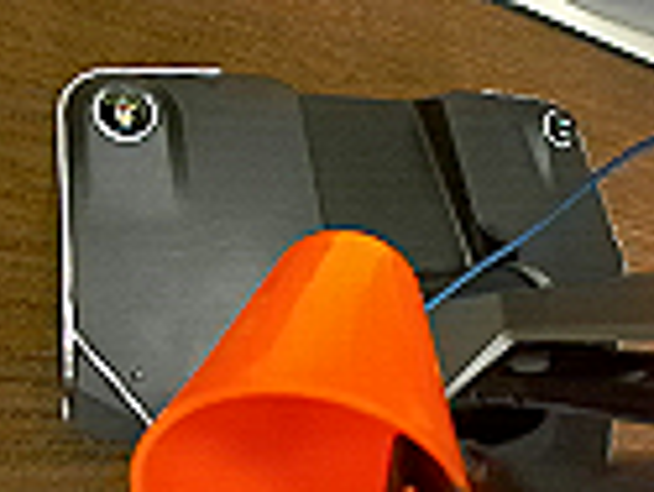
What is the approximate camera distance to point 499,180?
58.3 centimetres

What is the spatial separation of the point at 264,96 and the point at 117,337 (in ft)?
0.903

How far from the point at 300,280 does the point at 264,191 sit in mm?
346

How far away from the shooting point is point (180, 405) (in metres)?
0.090

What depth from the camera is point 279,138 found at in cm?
49.1

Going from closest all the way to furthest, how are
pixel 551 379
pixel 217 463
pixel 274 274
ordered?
pixel 217 463
pixel 274 274
pixel 551 379

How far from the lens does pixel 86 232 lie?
40.9 cm

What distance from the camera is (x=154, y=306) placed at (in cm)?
40.8

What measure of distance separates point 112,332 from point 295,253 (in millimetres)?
291

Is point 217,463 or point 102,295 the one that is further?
point 102,295

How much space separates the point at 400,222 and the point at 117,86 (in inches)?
12.65

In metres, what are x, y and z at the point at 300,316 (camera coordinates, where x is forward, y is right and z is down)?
(0.110, -0.006, 0.016)

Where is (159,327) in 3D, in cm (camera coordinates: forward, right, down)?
(40.4, -13.9, 6.8)

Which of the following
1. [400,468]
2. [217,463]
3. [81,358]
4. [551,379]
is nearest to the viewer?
[400,468]

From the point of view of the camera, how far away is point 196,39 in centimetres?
73.5

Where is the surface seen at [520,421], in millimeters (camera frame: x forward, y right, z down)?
(477, 198, 180)

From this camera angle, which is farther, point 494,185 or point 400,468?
point 494,185

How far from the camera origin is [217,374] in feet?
0.312

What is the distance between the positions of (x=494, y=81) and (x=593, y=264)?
436 mm

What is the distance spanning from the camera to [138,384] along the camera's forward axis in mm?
386

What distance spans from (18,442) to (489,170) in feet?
2.136

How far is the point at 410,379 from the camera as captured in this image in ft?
0.317

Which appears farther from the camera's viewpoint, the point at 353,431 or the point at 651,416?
the point at 651,416
